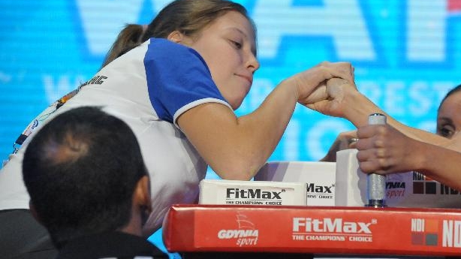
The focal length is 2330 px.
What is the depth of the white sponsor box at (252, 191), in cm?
389.3
